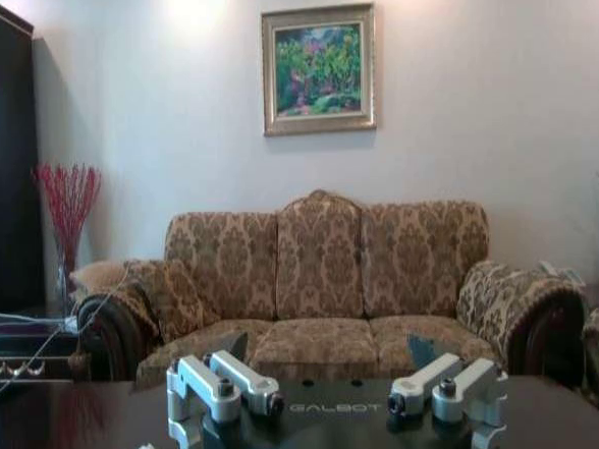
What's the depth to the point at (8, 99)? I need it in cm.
About 237.0 centimetres.
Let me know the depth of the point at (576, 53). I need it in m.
About 2.132 metres.
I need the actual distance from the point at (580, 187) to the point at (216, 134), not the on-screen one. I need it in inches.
About 99.2 inches.
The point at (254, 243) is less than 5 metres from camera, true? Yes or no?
Yes.
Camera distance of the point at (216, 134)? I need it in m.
About 2.445 metres.
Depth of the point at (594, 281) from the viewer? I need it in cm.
About 212.0 centimetres.
